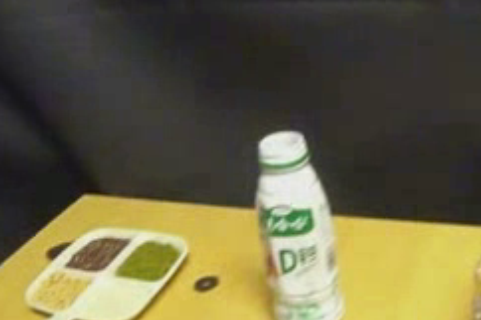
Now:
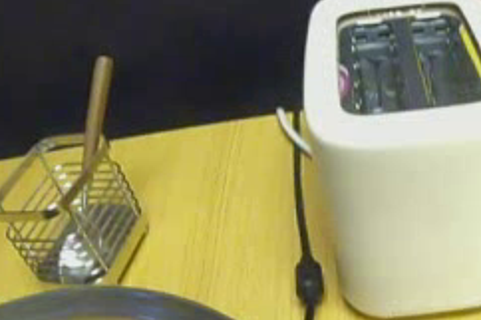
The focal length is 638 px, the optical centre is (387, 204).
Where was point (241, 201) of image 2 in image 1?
out of view
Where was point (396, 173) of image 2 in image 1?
out of view
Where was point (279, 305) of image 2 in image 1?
out of view
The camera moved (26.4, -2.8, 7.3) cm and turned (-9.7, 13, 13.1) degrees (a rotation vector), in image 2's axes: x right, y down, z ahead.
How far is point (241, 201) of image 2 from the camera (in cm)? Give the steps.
Match in image 1: out of view, so can't triangulate
Depth by eye ~ 55.5 cm
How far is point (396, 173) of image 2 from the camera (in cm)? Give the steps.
Match in image 1: out of view, so can't triangulate
Depth by eye ~ 33.3 cm
